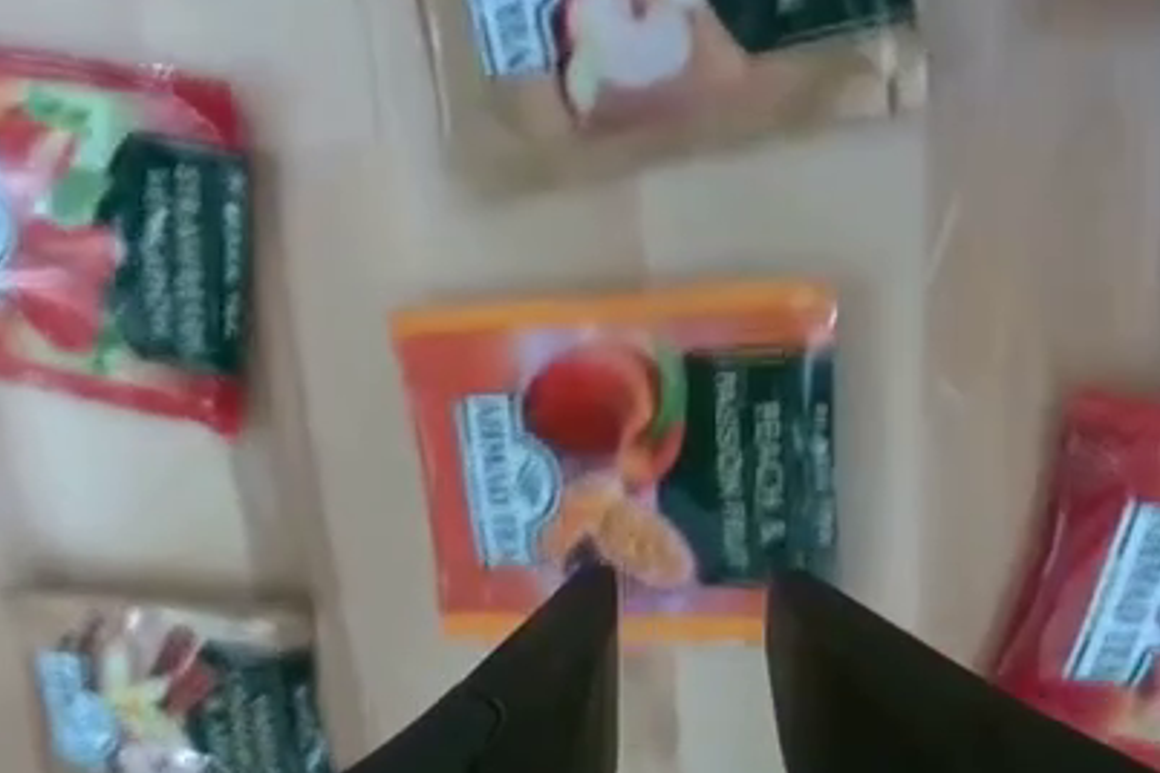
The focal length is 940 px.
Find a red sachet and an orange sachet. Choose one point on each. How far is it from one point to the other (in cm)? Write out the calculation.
Red sachet: pixel (85, 226), depth ≈ 17.4 cm
Orange sachet: pixel (616, 457), depth ≈ 16.2 cm
Gap in the image plane ≈ 10.8 cm
Depth gap = 17.4 − 16.2 = 1.2 cm
Straight-line distance = √(gap in the image plane² + depth gap²) = √(10.8² + 1.2²) = 10.9 cm
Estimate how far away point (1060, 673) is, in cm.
15.4
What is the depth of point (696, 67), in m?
0.140
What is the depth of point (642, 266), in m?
0.155
